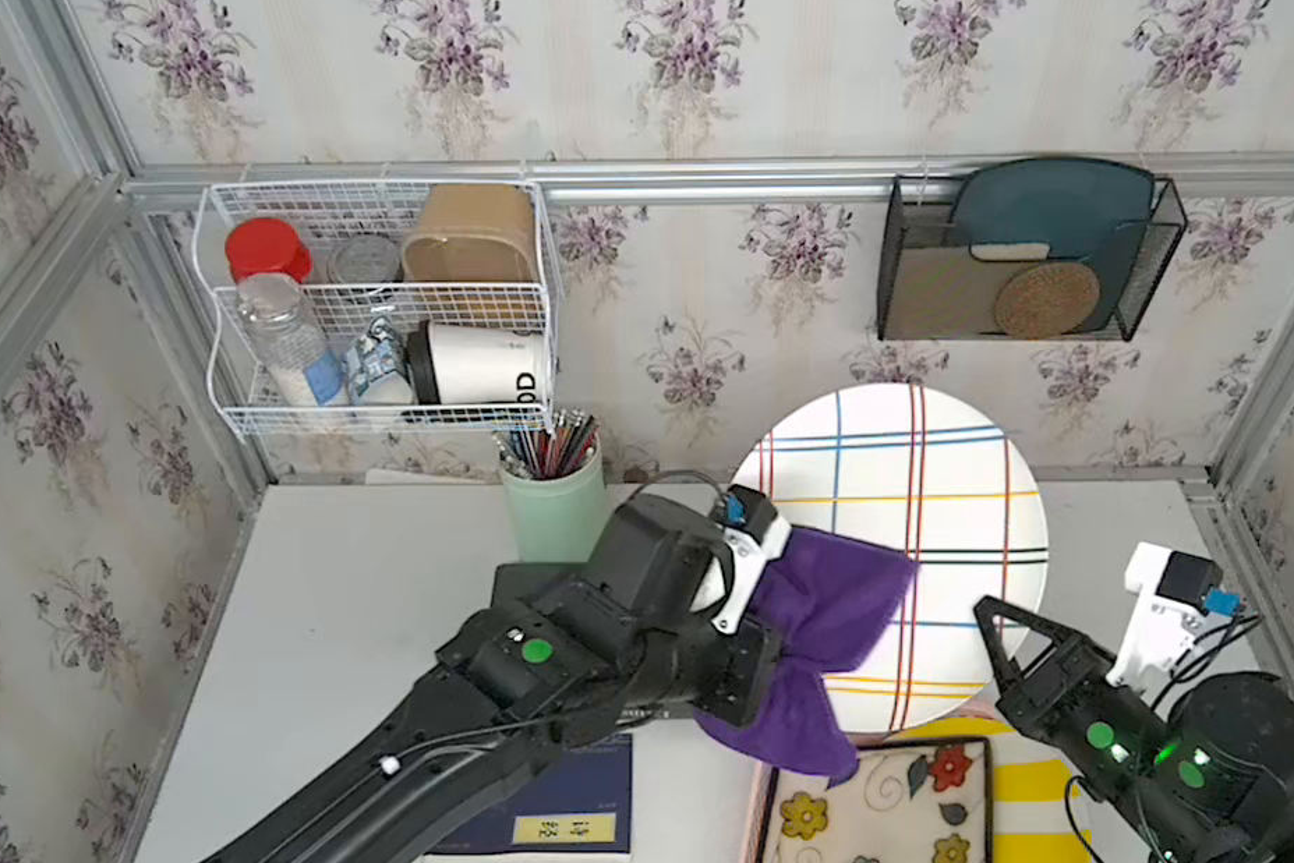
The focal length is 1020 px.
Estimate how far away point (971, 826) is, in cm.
84.7
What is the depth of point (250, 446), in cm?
120.8
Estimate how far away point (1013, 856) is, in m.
0.83
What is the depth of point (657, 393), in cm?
119.2
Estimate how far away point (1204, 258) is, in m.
1.07
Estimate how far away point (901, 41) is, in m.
0.91
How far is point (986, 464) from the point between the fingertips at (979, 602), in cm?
9.6
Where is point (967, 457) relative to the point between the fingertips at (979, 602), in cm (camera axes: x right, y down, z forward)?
-0.4, -10.0, 1.7
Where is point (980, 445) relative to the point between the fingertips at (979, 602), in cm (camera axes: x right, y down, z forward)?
0.4, -10.8, 1.3
